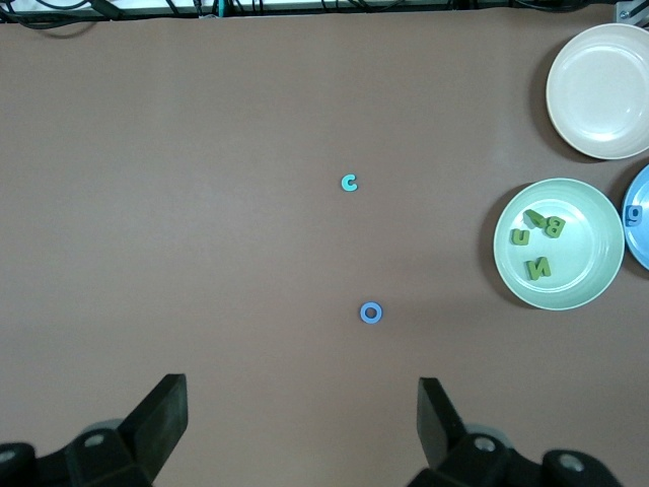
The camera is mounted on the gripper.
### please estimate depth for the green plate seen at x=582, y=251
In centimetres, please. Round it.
61 centimetres

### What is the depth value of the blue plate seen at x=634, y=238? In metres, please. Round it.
0.60 metres

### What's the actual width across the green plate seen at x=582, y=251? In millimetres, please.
193 millimetres

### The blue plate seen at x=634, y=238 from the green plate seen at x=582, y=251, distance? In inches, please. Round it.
3 inches

